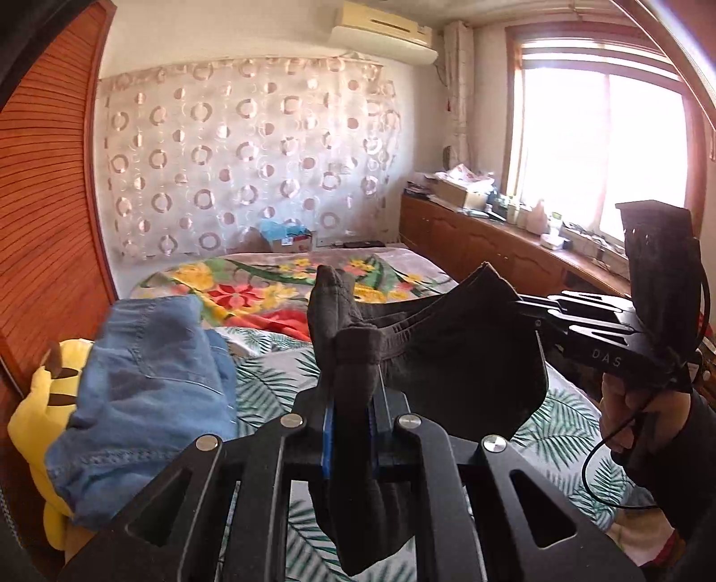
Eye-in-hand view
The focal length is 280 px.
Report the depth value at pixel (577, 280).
The camera is 92.5 cm from pixel (577, 280).
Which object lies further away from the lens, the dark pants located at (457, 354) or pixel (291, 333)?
pixel (291, 333)
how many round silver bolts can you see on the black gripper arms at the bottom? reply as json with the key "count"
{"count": 4}
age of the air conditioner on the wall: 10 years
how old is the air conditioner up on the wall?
10 years
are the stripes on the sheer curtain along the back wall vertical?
that curtain isn't striped, it has a pattern of circles and dots.
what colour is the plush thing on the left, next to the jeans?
it's yellow with some dark brown markings.
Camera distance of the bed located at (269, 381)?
Around 31.9 cm.
